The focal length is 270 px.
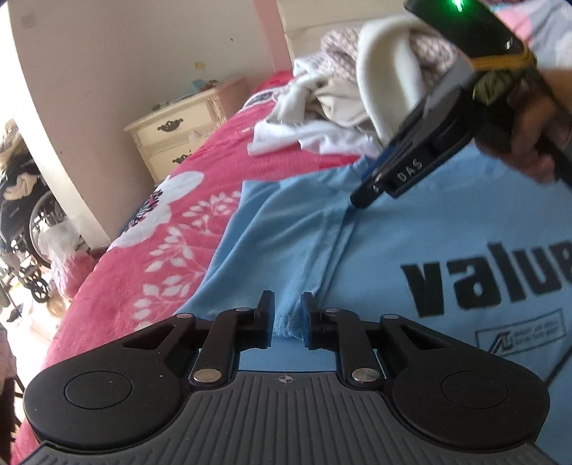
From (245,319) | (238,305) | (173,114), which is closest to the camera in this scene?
(245,319)

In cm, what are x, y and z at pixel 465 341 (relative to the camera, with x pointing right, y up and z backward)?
(10.6, -6.4, -12.5)

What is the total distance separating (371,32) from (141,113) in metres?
1.50

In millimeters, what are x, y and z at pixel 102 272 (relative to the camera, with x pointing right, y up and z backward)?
(-228, -48, -270)

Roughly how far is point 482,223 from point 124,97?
5.491 feet

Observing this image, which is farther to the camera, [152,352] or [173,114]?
[173,114]

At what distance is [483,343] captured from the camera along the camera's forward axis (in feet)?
0.39

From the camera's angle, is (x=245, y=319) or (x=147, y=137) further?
(x=147, y=137)

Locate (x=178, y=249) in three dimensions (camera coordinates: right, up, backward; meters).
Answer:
(-0.115, -0.016, -0.265)

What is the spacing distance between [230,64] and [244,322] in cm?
148.0

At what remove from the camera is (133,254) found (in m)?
0.28

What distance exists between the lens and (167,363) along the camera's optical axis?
0.07 meters

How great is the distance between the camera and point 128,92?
1197mm

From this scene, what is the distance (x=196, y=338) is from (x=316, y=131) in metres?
0.34

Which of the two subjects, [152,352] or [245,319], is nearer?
[152,352]

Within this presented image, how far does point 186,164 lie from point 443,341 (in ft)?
1.58

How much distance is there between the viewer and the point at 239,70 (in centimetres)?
122.3

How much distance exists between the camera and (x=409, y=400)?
1.87 inches

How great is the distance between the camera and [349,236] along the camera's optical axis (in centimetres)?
21.9

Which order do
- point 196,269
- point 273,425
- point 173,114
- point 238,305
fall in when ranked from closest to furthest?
point 273,425 → point 238,305 → point 196,269 → point 173,114

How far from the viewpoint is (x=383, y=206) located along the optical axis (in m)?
0.24

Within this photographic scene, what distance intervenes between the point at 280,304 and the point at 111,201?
1341mm

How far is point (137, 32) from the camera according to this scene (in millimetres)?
1061
